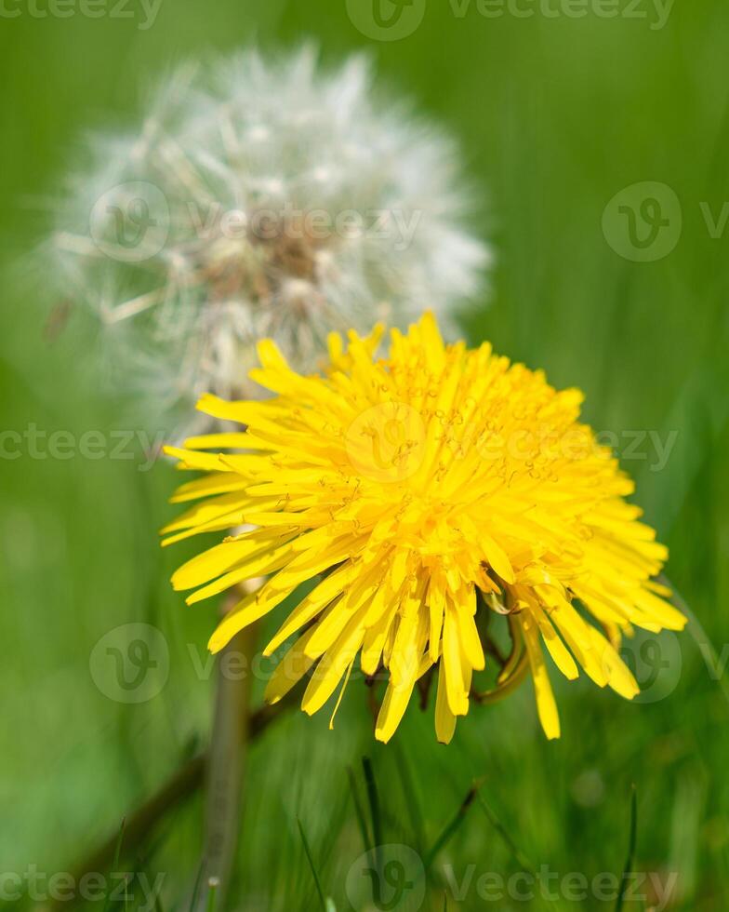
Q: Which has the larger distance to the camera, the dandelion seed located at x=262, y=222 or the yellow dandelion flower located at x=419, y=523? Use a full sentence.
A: Between the yellow dandelion flower located at x=419, y=523 and the dandelion seed located at x=262, y=222, the one that lies farther from the camera is the dandelion seed.
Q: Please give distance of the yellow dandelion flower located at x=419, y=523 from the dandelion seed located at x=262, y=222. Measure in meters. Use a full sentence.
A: Going straight from the yellow dandelion flower located at x=419, y=523 to the dandelion seed located at x=262, y=222 covers 0.050 m.
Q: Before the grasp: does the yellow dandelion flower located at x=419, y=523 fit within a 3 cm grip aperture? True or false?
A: False.
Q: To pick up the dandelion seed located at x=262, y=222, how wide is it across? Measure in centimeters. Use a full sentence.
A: Edge to edge, the dandelion seed located at x=262, y=222 spans 4.3 cm.
